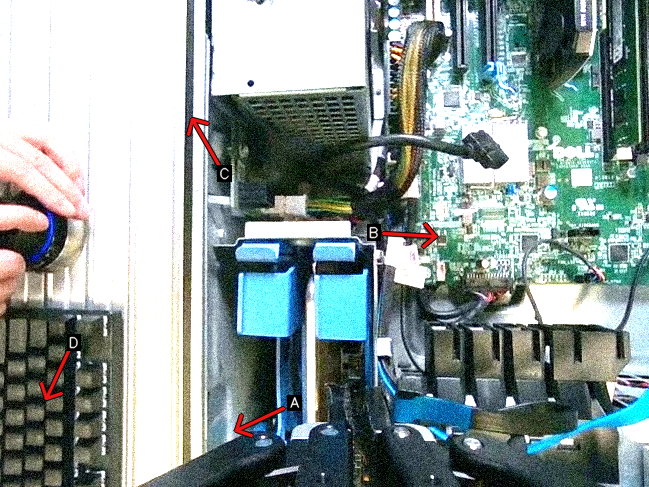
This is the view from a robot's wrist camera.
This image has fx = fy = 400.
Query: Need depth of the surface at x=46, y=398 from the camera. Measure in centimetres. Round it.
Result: Maybe 31 centimetres.
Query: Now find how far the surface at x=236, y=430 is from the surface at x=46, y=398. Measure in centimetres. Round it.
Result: Close to 21 centimetres.
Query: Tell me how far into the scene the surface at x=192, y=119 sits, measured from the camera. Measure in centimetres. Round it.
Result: It's about 16 centimetres away.
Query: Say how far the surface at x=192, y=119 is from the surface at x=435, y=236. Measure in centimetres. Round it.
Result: Close to 19 centimetres.
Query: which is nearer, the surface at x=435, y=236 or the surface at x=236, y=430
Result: The surface at x=236, y=430 is in front.
